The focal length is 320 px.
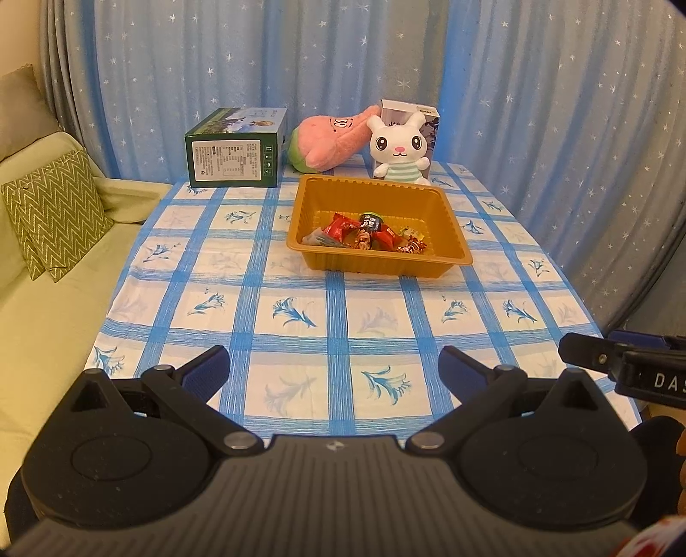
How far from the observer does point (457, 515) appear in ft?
0.126

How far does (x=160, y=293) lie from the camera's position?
42.5cm

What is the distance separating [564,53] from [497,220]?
588 mm

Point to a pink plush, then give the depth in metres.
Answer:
(330, 142), 0.684 metres

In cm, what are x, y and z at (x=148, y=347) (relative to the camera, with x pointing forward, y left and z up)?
(35.4, 23.9, -9.8)

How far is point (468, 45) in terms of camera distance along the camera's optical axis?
69.2 centimetres

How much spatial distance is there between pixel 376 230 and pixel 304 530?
1.723 feet

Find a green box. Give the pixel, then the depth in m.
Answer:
(234,150), 0.616 m

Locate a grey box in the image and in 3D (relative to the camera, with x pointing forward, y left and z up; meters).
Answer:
(429, 124), at (0.653, -0.216, 0.333)

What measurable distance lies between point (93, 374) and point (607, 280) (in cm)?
155.9

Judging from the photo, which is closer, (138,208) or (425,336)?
(425,336)

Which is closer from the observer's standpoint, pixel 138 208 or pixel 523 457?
pixel 523 457

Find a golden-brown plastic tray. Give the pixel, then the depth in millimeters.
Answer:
(450, 214), 527 millimeters

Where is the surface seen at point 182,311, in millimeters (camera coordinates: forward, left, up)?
(406, 211, -56)

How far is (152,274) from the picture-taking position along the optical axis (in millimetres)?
451

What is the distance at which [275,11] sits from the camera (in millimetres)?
716

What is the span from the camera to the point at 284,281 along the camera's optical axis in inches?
18.55

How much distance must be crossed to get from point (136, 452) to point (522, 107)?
105.1 cm

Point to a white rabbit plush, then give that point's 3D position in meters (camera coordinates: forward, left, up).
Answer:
(401,148), at (0.623, -0.140, 0.255)

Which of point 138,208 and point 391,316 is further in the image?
point 138,208

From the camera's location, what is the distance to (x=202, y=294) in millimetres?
434

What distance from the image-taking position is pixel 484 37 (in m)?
0.652
